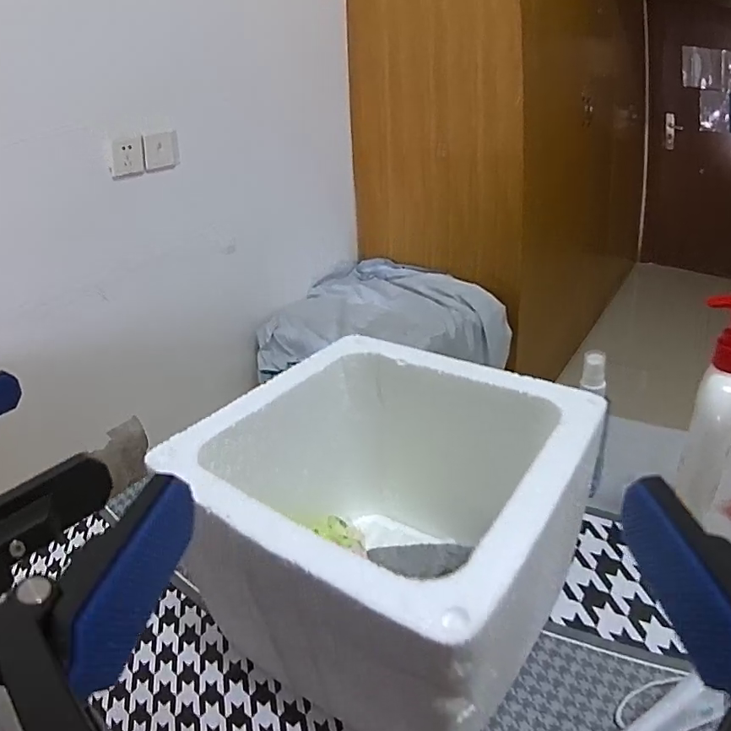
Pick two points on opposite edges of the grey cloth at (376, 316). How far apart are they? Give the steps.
Actual span ≈ 68.8 cm
Edge pixels: (265, 323), (505, 309)
Apparent span = √((505 - 265)² + (323 - 309)²) = 240 px
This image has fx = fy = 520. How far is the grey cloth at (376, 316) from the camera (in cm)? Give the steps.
Distance from the camera = focal length × actual span / apparent span = 520 × 68.8 / 240 = 149.1 cm
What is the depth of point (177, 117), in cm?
108.3
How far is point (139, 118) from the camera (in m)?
0.999
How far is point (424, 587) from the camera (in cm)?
16.3
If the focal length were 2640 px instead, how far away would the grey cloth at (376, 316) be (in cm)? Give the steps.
Distance from the camera = focal length × actual span / apparent span = 2640 × 68.8 / 240 = 756.8 cm
